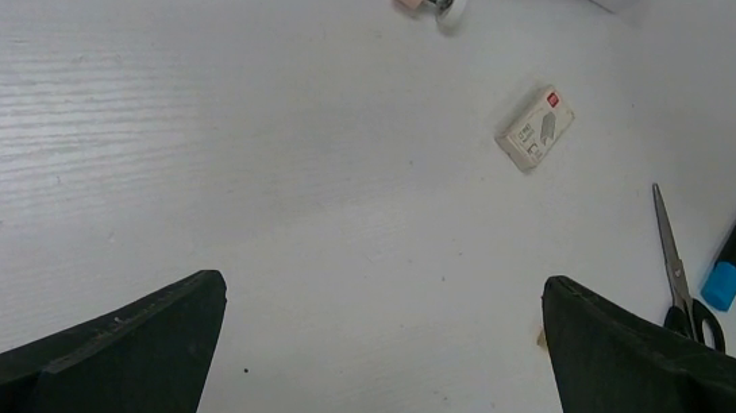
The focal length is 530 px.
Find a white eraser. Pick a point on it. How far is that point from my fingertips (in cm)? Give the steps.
Where the fingertips would meet: at (380, 284), depth ≈ 14.9 cm
White eraser: at (527, 141), depth ≈ 34.4 cm
Forward = object depth − fingertip depth = 34.4 − 14.9 = 19.5 cm
Right of the fingertips ≈ 8.8 cm
Down from the fingertips ≈ -7.1 cm
Straight-line distance = √(forward² + right² + down²) = √(19.5² + 8.8² + (-7.1)²) = 22.5 cm
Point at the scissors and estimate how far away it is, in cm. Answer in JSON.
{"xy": [689, 317], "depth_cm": 40.7}
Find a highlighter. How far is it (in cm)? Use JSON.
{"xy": [733, 262], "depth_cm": 42.4}
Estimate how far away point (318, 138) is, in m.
0.301
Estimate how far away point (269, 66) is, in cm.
29.2
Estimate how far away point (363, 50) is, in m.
0.317
